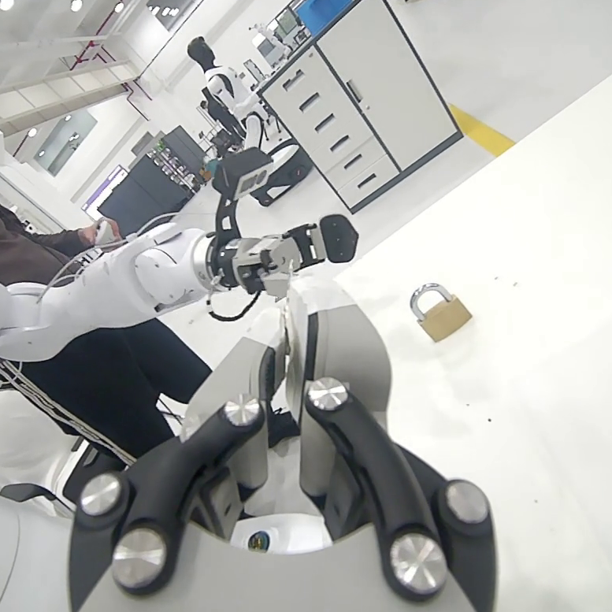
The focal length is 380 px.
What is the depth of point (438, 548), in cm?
5.6
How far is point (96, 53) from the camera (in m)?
5.40
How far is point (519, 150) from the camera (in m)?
0.47
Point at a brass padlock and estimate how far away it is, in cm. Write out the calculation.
Location: (448, 314)
Endpoints: (419, 323), (454, 296)
Size in the image = sqrt((454 - 419)**2 + (323 - 296)**2) = 44 px
Physical size ~ 4.1 cm
Depth = focal length * physical size / size in the image = 380 * 4.1 / 44 = 35.4 cm
